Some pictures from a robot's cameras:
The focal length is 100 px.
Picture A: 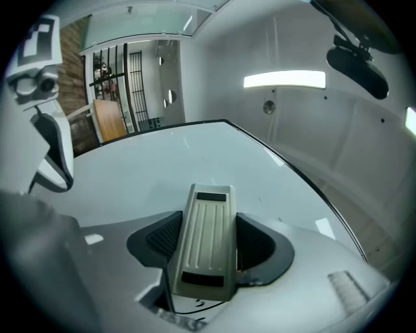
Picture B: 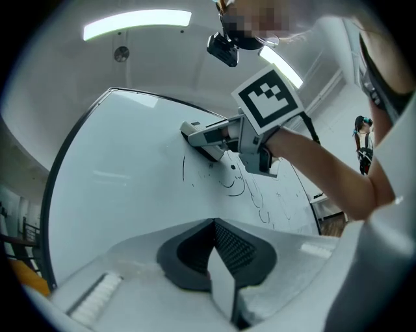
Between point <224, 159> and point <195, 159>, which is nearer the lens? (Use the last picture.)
Point <195, 159> is the nearer one.

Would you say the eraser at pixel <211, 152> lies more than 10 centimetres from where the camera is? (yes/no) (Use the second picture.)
Yes

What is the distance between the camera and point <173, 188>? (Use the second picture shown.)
Roughly 14.4 centimetres.

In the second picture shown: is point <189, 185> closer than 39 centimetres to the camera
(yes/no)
Yes

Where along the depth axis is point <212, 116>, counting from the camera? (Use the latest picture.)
The depth is 33.8 centimetres.

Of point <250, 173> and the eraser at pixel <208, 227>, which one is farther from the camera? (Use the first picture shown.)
Point <250, 173> is further.

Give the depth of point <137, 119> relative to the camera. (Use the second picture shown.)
Roughly 16.6 centimetres from the viewpoint.

